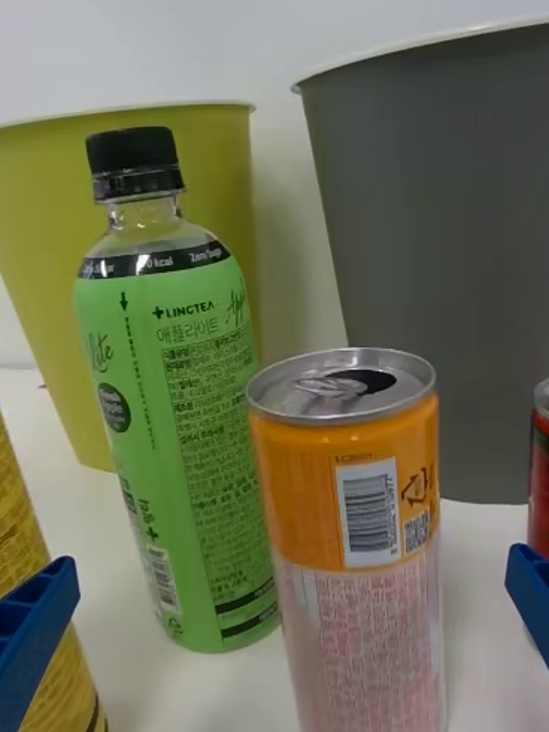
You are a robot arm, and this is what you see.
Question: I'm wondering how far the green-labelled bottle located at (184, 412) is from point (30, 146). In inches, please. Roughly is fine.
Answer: 8 inches

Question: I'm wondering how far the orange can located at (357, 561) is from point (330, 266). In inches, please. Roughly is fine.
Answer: 14 inches

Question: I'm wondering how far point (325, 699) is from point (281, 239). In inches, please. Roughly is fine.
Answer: 15 inches

